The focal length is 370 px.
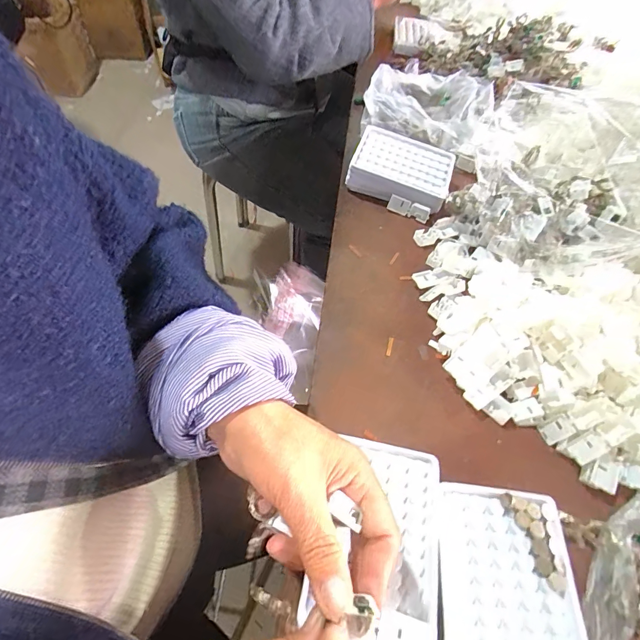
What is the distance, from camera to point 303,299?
0.914 m

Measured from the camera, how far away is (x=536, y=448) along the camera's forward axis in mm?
346

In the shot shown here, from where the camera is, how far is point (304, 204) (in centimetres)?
88.6

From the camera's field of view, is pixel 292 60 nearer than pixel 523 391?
No

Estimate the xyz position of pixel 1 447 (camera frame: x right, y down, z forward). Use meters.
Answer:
(-0.158, 0.063, 0.186)

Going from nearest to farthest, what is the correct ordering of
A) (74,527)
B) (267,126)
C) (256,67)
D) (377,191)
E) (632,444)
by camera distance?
(74,527)
(632,444)
(377,191)
(256,67)
(267,126)

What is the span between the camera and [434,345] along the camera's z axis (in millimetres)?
396

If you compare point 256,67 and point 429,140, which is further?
point 256,67

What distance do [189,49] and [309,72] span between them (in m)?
0.272

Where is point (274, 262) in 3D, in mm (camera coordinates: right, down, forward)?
(-189, -238, 1552)

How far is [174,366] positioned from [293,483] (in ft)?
0.375

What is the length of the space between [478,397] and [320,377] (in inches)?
5.92

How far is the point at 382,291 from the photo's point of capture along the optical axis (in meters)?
0.428

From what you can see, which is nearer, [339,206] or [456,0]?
[339,206]

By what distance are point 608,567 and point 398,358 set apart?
8.92 inches

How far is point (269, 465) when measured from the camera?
215 mm

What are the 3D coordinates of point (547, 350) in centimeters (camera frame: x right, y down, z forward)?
(22.0, 3.0, 36.3)

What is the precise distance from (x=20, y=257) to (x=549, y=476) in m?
0.415

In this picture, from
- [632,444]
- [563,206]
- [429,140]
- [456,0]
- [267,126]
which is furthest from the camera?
[456,0]

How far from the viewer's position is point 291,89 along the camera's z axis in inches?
30.94

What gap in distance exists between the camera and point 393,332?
1.305 feet

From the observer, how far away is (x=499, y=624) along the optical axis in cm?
25.6

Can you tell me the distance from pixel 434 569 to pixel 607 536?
5.72 inches
